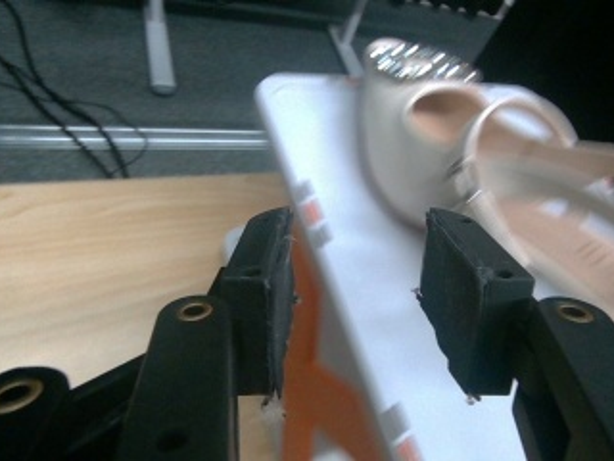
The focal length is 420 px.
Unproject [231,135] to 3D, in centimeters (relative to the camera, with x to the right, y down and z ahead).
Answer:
(-23.4, -29.5, 130.2)

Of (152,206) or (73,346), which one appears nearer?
(73,346)

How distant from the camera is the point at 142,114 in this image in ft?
4.101

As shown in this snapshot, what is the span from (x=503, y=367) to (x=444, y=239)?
28 mm

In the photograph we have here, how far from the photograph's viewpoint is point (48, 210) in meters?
0.345

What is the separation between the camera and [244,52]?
61.66 inches

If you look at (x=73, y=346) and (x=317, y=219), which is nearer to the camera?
(x=317, y=219)

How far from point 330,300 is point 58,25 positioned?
1.600 m

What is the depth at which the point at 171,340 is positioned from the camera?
0.211 ft

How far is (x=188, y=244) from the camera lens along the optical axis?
1.189ft

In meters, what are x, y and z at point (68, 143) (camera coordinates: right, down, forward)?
(-0.632, -0.232, 1.119)

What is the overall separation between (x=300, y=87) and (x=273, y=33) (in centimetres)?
161.6

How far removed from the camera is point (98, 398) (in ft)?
0.208

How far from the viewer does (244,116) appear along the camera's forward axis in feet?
4.483

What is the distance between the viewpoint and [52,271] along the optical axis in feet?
1.043

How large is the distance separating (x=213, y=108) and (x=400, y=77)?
1221mm

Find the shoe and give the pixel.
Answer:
(528, 193)

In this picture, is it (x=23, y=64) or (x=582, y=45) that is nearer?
(x=582, y=45)
